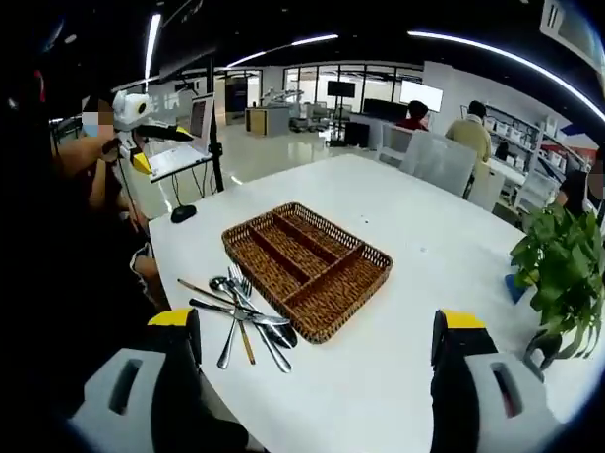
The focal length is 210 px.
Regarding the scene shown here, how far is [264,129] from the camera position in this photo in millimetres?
4764

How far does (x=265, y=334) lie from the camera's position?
0.34m

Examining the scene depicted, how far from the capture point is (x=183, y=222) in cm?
62.0

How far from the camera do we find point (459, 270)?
453 mm

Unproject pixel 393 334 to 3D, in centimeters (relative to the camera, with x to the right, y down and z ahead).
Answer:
(17.2, 21.3, 33.6)

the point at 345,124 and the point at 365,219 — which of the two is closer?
the point at 365,219

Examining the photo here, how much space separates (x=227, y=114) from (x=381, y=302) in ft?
22.12

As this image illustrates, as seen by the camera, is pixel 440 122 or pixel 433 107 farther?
pixel 440 122

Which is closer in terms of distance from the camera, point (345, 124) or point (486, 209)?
point (486, 209)

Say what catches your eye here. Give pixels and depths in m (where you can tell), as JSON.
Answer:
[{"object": "white counter", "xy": [400, 365], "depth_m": 0.281}, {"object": "wicker tray", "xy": [307, 269]}]

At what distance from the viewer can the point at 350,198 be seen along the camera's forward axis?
2.496ft

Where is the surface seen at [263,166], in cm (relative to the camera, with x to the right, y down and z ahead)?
(-64.9, -97.4, 324.6)

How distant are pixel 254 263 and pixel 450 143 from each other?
46.66 inches

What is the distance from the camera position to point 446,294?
1.307 ft

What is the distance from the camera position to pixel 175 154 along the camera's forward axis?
30.60 inches

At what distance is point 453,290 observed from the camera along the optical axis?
404 millimetres

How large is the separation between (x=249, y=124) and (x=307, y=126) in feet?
5.29

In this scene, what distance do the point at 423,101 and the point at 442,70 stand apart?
114.79 inches
